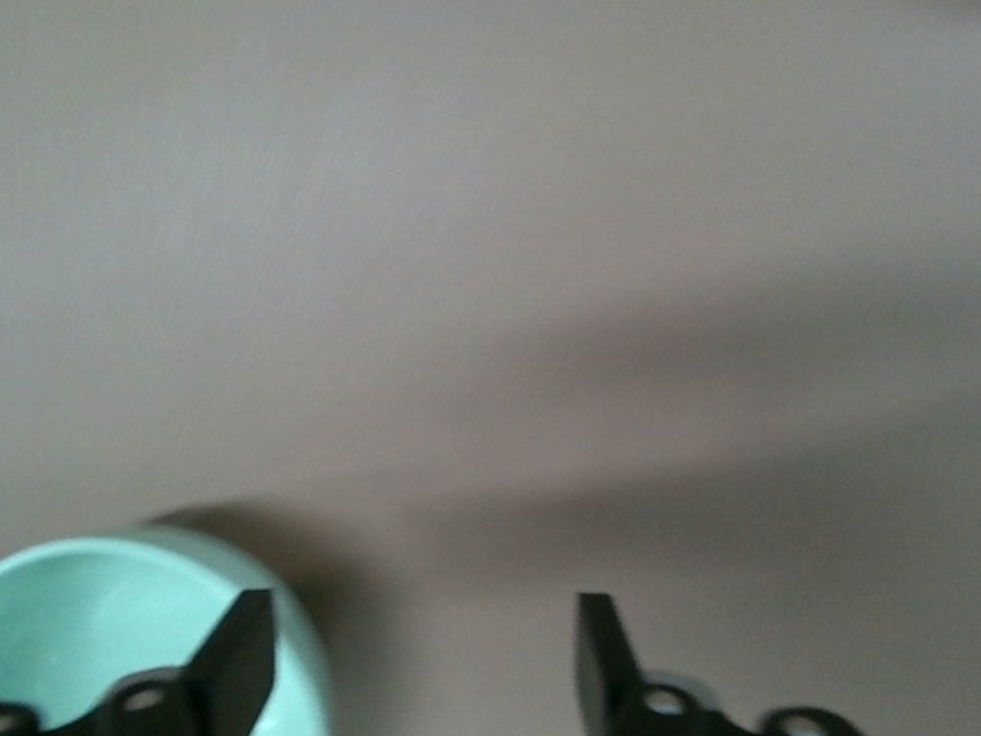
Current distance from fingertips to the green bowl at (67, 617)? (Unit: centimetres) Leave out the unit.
17.9
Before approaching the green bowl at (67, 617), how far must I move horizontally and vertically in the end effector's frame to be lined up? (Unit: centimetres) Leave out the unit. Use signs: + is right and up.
[-14.0, -4.7]
